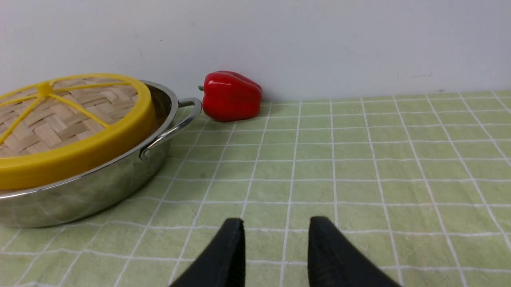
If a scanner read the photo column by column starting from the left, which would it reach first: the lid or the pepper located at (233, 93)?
the lid

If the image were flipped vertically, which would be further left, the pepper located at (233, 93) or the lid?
the lid

